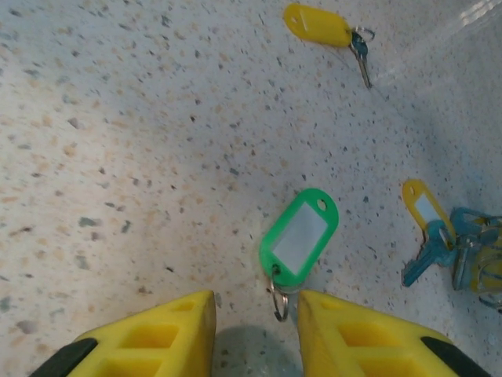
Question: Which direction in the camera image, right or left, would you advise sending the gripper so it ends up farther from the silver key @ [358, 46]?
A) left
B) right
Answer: A

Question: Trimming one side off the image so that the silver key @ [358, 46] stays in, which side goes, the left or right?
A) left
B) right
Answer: A

